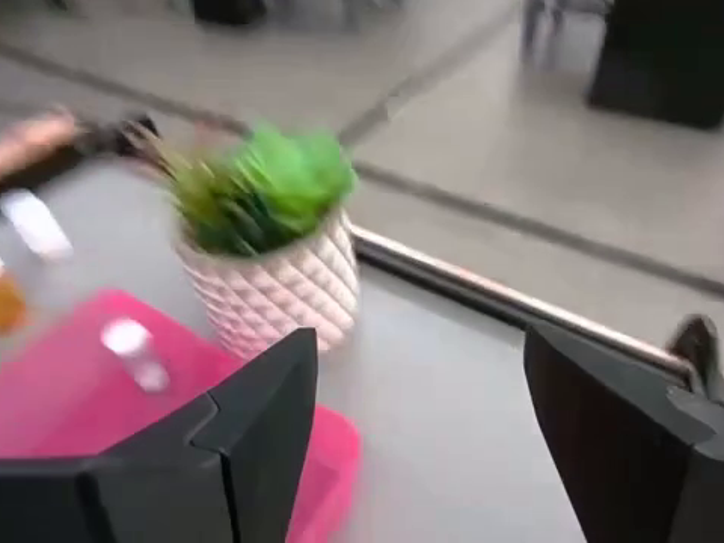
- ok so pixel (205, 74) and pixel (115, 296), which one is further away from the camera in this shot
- Pixel (205, 74)
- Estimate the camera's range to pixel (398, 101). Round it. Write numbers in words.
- Two hundred thirty-seven centimetres
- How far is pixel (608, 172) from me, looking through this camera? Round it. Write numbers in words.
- One hundred eighty-six centimetres
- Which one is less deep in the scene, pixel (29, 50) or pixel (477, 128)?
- Pixel (477, 128)
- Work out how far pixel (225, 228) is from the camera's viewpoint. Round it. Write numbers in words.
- Thirty-three centimetres
